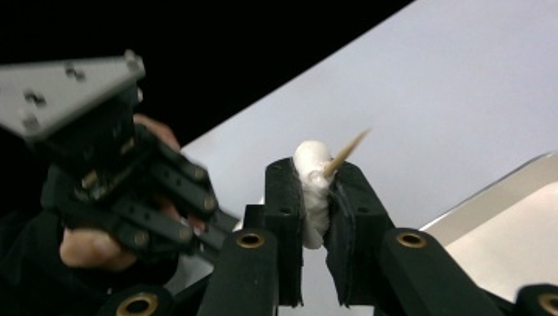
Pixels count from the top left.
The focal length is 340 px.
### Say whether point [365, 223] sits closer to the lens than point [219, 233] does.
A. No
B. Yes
B. Yes

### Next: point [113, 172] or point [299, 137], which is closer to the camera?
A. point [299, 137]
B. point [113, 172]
B. point [113, 172]

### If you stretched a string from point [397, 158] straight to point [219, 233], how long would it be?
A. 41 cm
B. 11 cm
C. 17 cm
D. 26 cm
C. 17 cm

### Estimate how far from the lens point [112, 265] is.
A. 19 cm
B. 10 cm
A. 19 cm

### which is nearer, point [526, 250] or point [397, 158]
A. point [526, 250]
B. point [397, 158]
A. point [526, 250]

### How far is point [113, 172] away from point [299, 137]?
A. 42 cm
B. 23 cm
B. 23 cm

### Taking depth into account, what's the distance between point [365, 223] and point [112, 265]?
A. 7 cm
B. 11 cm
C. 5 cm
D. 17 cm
D. 17 cm

